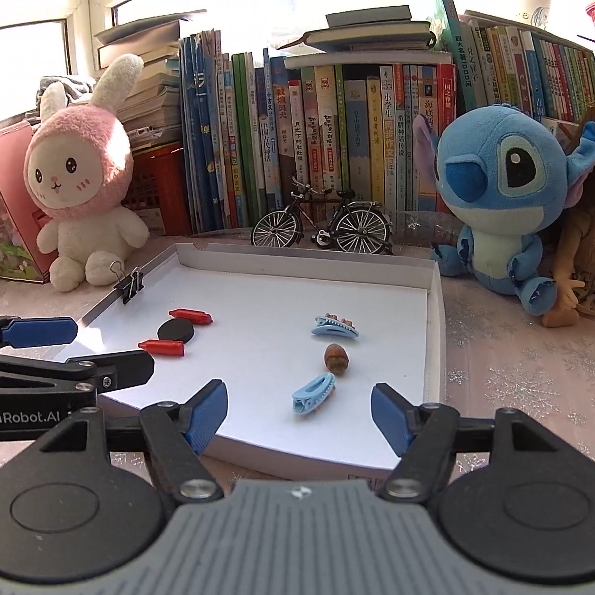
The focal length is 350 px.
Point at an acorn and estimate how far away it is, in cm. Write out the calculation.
Location: (336, 360)
Opposite edges: (326, 349), (346, 369)
Size in pixels = √((346 − 326)² + (369 − 349)²) = 28 px
True size ≈ 2.1 cm
Distance from the camera = focal length × true size ÷ size in pixels = 350 × 2.1 ÷ 28 = 26.2 cm
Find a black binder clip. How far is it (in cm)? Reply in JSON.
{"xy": [129, 285], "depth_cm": 33.1}
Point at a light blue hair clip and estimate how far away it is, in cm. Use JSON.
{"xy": [313, 394], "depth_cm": 22.3}
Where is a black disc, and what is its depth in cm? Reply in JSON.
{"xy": [178, 330], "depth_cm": 29.9}
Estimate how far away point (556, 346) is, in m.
0.26
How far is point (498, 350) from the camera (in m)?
0.26
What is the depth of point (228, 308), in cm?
33.6
